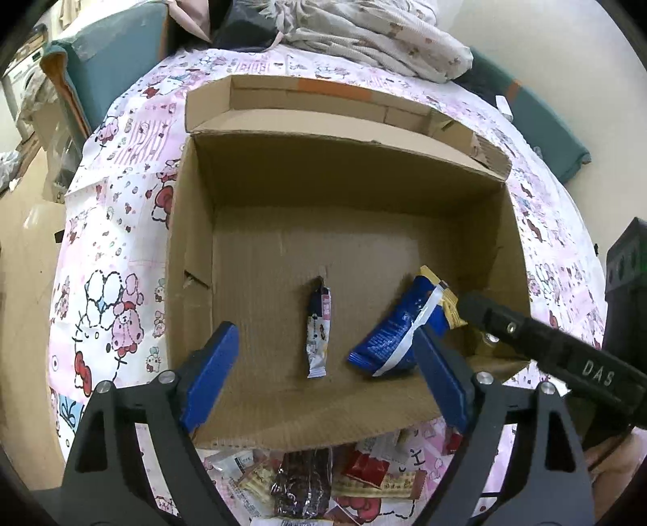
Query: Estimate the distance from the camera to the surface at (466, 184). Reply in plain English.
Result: About 20.1 cm from the camera.
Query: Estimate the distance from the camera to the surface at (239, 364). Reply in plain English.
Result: About 18.9 cm from the camera.
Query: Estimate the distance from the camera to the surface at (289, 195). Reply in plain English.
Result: About 21.4 cm from the camera.
